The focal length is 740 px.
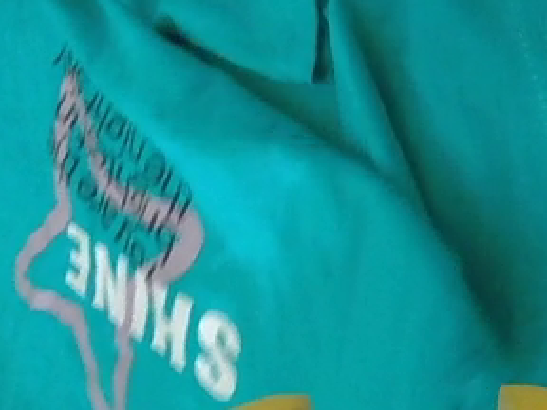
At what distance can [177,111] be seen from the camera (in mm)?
294

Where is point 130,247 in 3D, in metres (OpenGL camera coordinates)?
(-0.062, -0.018, -0.348)

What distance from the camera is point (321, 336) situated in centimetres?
24.6

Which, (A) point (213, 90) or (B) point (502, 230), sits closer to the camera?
(B) point (502, 230)

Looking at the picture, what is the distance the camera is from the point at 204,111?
0.929 ft

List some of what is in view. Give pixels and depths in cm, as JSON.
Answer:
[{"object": "teal hem", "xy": [358, 164], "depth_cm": 22.7}]

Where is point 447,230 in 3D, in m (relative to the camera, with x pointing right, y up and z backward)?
(0.051, -0.008, -0.215)

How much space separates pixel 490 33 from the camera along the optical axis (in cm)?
19.7

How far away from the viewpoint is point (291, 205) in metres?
0.251

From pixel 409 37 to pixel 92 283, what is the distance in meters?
0.222

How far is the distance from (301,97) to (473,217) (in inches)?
3.08

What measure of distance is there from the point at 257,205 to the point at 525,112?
104 mm

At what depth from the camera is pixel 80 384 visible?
0.392 m

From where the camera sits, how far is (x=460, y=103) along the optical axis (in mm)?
207

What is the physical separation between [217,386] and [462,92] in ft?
0.519

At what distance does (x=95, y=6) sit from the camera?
34.4 cm

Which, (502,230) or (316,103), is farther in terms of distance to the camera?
(316,103)

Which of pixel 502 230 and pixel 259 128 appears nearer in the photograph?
pixel 502 230
